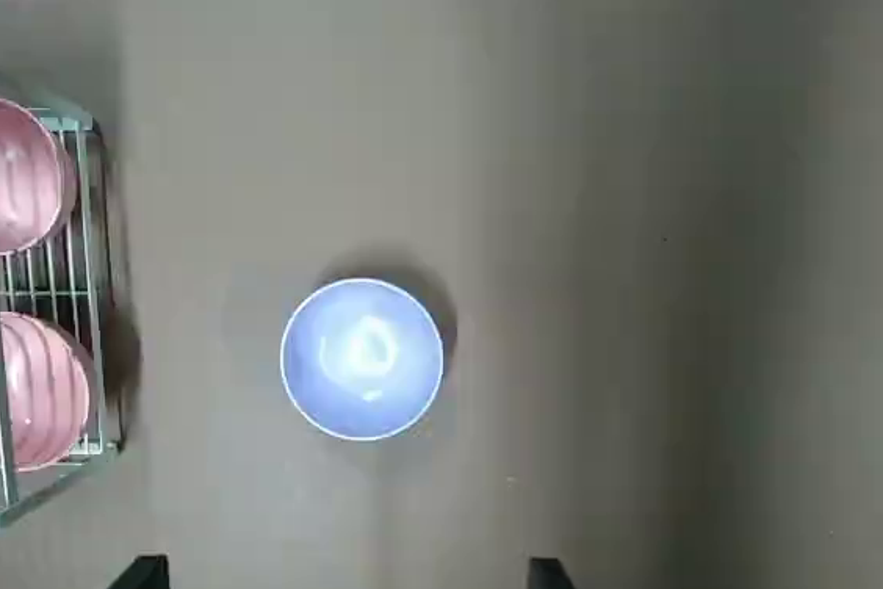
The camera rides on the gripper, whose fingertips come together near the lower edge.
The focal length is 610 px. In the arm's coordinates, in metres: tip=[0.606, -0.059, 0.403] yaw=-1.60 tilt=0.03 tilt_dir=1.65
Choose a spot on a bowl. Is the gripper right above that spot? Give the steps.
Bowl: pixel (362, 354)
Spot straight below the gripper: (397, 369)
Offset right in the picture ~ -0.031 m
Offset up in the picture ~ 0.013 m
Picture right, in the arm's axes = (cos(yaw), sin(yaw)) = (cos(-1.60), sin(-1.60)) = (-0.029, -1.000)
Picture up, in the arm's axes = (-sin(yaw), cos(yaw)) = (1.000, -0.029)
Move = offset right * picture right + offset up * picture up = -0.031 * (-0.029, -1.000) + 0.013 * (1.000, -0.029) = (0.014, 0.031) m
New position = tip + move = (0.606, -0.059) + (0.014, 0.031) = (0.620, -0.028) m
Distance to move = sqrt(0.014**2 + 0.031**2) = 0.034 m
Lined up (within 0.02 m)? 0.034 >= 0.02, so no
